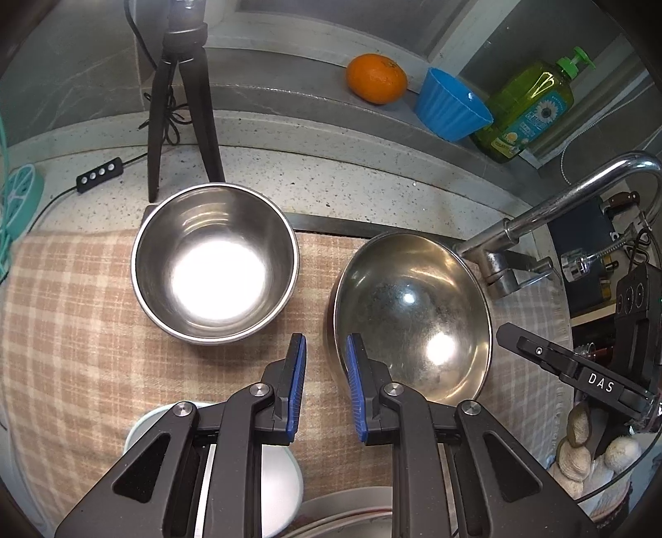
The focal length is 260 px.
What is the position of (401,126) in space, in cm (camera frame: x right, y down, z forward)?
(9.6, -18.9, 27.4)

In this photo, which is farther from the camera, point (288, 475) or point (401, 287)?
point (401, 287)

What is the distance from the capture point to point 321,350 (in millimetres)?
201

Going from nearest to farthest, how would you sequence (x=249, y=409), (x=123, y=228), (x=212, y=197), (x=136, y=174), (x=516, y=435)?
(x=249, y=409) < (x=212, y=197) < (x=123, y=228) < (x=136, y=174) < (x=516, y=435)

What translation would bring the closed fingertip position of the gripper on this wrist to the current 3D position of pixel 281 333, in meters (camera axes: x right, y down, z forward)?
(-0.036, 0.012, 0.065)

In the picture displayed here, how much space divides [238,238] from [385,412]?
6.35 inches

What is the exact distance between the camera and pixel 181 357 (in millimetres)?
164

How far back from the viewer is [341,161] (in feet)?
1.05

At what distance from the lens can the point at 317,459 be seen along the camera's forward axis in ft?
0.55

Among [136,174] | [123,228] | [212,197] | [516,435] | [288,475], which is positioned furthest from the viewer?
[516,435]

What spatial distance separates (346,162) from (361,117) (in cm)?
7.0

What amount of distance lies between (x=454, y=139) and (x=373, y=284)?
27.8cm

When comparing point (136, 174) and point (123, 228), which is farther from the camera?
point (136, 174)

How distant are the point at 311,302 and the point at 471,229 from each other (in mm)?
318

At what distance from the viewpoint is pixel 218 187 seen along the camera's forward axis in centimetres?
16.2

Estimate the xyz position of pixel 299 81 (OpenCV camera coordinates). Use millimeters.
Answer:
(-32, -229, 236)

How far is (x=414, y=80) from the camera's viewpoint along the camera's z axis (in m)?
0.30

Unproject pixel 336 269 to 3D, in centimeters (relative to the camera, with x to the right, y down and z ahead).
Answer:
(0.9, -0.5, 23.1)

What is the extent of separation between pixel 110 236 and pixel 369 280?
0.758 feet

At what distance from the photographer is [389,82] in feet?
0.72

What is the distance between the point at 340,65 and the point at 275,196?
22.8 cm

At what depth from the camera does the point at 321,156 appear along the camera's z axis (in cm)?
30.8

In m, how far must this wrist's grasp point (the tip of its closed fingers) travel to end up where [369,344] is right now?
0.04

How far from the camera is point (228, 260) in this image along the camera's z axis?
18.3 cm

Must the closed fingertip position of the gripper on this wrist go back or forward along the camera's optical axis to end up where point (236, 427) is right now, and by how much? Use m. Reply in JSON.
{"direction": "back", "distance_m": 0.070}

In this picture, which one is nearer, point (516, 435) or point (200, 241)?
point (200, 241)

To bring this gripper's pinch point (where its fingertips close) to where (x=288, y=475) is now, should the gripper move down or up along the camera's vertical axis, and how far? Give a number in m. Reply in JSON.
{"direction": "down", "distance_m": 0.084}
